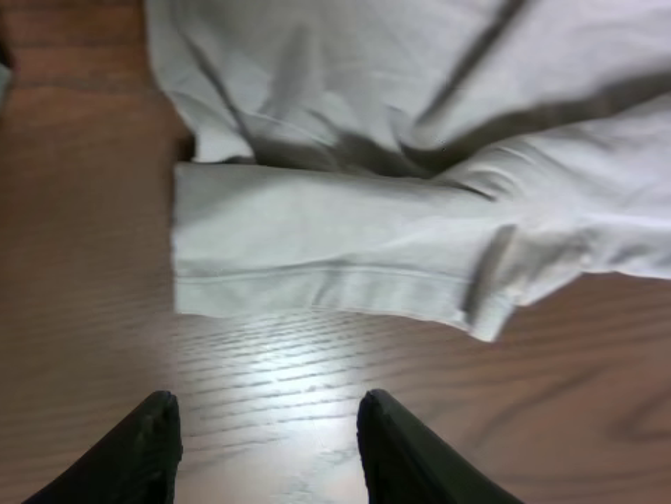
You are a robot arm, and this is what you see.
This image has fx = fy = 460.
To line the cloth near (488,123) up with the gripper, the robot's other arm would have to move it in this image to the left.
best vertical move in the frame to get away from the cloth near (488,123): down
